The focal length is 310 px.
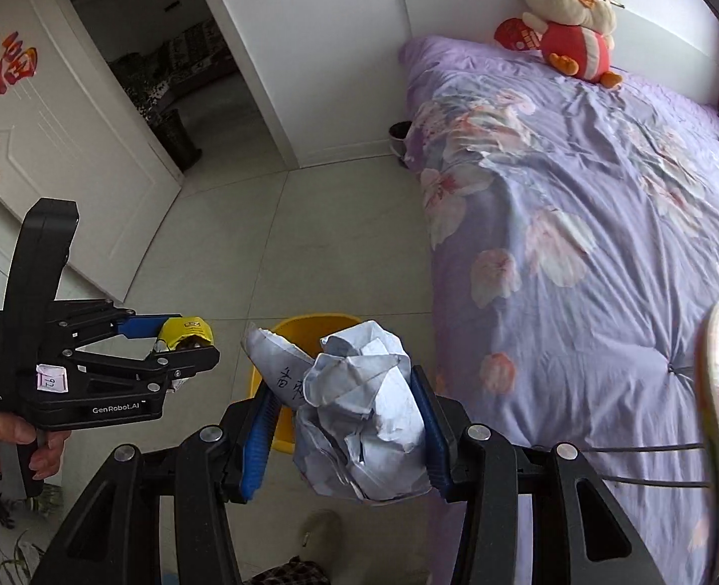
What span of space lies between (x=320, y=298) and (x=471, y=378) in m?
0.701

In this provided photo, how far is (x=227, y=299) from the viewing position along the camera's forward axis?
104.6 cm

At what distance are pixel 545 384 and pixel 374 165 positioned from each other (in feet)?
3.904

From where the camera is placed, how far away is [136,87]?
2.500 meters

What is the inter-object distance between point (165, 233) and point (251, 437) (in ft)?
5.483

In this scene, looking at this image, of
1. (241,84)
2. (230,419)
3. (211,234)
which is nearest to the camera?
(230,419)

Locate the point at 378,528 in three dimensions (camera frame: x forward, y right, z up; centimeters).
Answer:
(58.7, 5.1, -57.0)

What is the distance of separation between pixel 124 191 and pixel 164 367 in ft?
5.190

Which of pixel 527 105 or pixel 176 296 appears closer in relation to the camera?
pixel 527 105

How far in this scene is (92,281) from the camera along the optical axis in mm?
1022

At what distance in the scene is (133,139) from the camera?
116.6cm

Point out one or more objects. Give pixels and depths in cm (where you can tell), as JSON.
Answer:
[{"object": "plush chick", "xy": [569, 26]}, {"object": "open white door", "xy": [46, 157]}, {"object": "bin", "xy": [298, 325], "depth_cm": 51.1}]

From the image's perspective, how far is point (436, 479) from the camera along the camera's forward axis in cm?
7.1

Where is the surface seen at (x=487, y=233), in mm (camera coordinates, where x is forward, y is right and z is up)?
(377, 169, 78)

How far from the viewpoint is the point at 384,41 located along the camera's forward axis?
817mm

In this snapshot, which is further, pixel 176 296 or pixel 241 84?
pixel 241 84

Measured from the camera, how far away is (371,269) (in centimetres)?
98.0

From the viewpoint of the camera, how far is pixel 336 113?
1.112 metres
